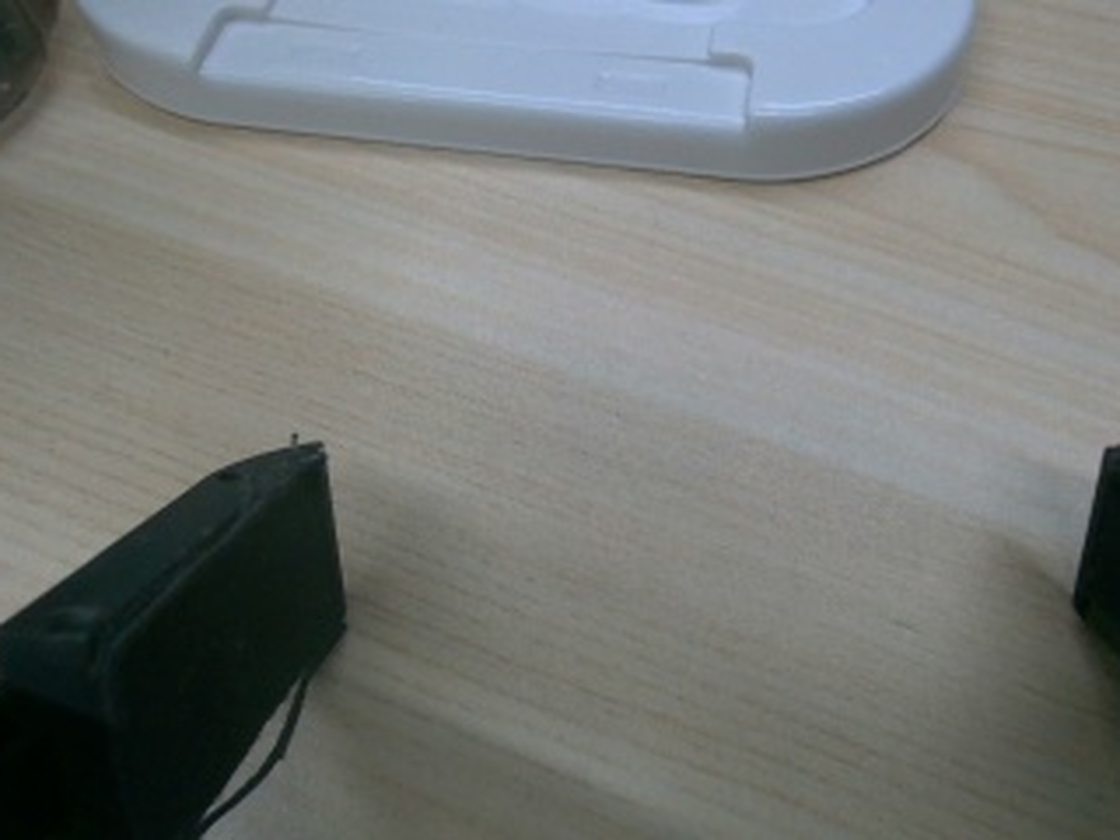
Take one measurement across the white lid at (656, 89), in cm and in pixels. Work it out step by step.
Actual size ≈ 14.6 cm
Endpoints: (134, 89), (957, 89)
Apparent size = 957 − 134 = 823 px
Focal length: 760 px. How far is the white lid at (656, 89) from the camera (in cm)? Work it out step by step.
Depth = focal length × actual size ÷ apparent size = 760 × 14.6 ÷ 823 = 13.5 cm
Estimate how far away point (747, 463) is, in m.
0.107
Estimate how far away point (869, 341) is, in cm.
11.6
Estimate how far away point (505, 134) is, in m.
0.129
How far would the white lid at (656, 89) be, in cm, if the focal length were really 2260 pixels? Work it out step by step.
Depth = focal length × actual size ÷ apparent size = 2260 × 14.6 ÷ 823 = 40.1 cm
